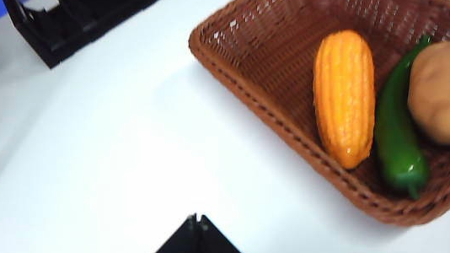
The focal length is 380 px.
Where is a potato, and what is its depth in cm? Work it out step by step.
Pixel: (436, 73)
Edge pixels: (434, 44), (434, 140)
Size in the image = 140 - 44 = 96 px
True size ≈ 8.1 cm
Distance = focal length * true size / size in the image = 380 * 8.1 / 96 = 32.1 cm
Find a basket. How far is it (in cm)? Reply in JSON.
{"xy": [257, 45], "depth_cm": 45.3}
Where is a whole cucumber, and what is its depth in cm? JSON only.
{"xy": [404, 163], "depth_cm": 28.7}
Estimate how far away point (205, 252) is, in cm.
10.2
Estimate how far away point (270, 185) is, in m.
0.361
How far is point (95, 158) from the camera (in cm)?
44.4
